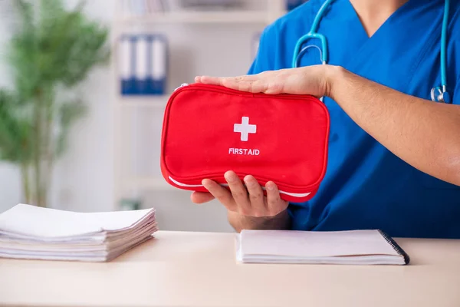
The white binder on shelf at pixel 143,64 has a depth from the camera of 3.75 meters.
